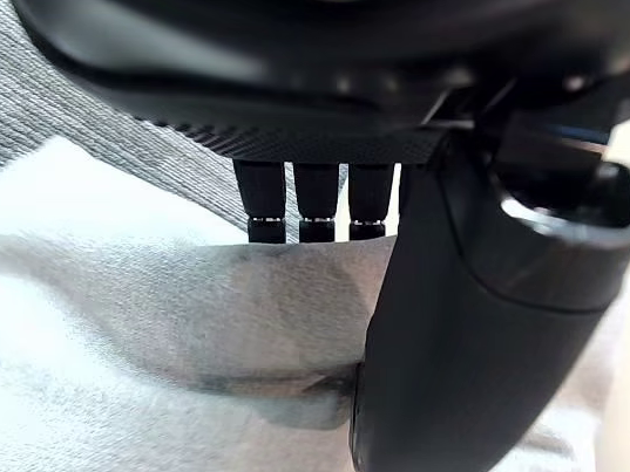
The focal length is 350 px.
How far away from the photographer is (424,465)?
6.7 cm

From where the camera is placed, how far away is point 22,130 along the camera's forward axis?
31.8 cm

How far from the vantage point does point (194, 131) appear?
0.072 m

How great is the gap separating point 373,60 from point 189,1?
23mm

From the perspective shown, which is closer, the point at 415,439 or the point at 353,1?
the point at 353,1

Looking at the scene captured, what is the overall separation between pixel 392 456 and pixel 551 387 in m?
0.038

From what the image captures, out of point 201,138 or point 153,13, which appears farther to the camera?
point 201,138

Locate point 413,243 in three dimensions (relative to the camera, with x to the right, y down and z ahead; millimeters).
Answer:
(18, 1, 62)

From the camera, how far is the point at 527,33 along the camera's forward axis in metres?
0.041

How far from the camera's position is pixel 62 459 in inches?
3.37

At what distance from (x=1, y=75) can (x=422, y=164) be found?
388mm

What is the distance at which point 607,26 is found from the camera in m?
0.039

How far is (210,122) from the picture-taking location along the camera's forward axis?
67 mm

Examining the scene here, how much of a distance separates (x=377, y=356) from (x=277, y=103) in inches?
2.10

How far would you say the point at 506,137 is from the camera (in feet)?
0.157

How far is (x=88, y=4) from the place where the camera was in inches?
1.80

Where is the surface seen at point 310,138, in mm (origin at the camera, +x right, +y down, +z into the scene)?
(-1, -19, 68)

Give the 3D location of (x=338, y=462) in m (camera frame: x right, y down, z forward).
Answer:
(0.006, 0.062, 0.091)

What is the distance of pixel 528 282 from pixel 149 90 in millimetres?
62

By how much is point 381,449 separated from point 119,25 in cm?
8.8

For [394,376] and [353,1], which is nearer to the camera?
[353,1]
